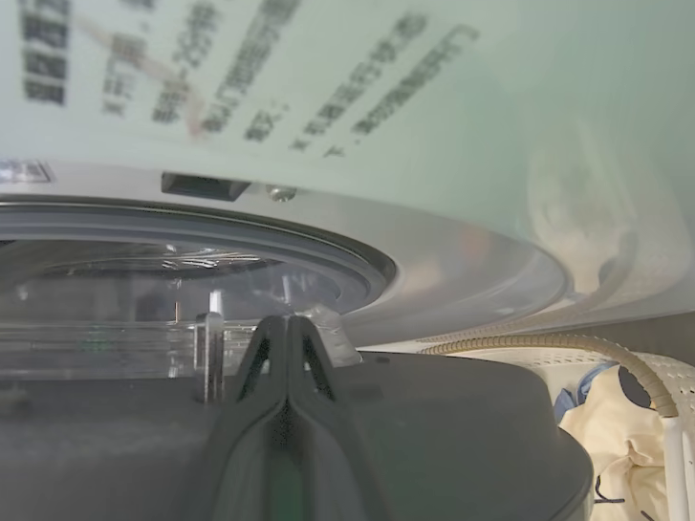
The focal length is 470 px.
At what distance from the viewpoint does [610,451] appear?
0.419 m

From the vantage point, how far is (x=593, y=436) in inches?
17.40

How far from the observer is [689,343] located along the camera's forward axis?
1.432 feet

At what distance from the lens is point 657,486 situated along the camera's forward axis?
0.391 metres

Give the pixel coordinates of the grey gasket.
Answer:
[62,225]

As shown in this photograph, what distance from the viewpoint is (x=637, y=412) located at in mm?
408
